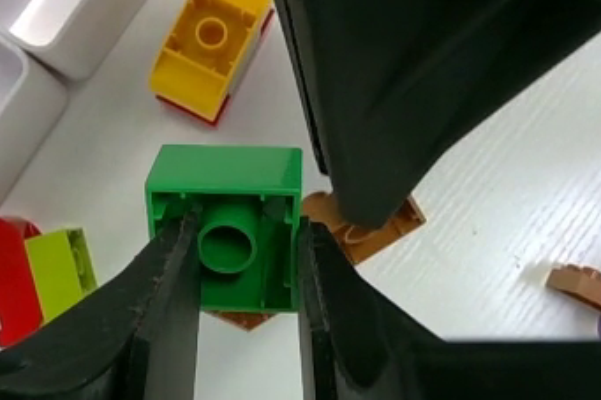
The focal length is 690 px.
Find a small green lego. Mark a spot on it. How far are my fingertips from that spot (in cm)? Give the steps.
Where the fingertips would meet: at (250, 234), depth ≈ 14.9 cm
Small green lego: at (245, 187), depth ≈ 13.7 cm
Ahead = object depth − fingertip depth = 13.7 − 14.9 = -1.2 cm
Right of the fingertips ≈ 0.0 cm
Down from the fingertips ≈ -1.1 cm
Total distance = √(ahead² + right² + down²) = √((-1.2)² + 0.0² + (-1.1)²) = 1.6 cm
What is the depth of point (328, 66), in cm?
13.0
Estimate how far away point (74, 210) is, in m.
0.34
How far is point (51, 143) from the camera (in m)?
0.34
